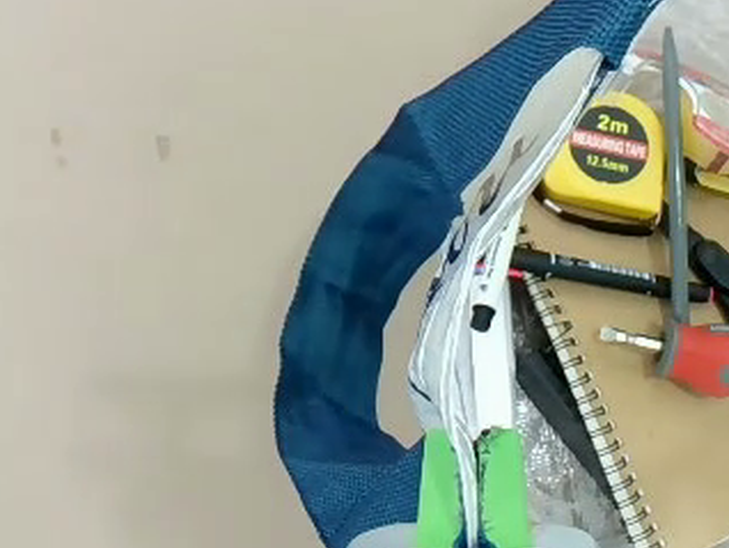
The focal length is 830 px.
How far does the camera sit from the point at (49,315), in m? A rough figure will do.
approximately 0.37 m
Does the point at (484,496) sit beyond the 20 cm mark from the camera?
no
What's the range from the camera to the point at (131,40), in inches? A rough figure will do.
approximately 15 in
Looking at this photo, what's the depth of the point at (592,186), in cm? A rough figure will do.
approximately 34 cm
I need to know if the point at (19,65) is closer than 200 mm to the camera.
no
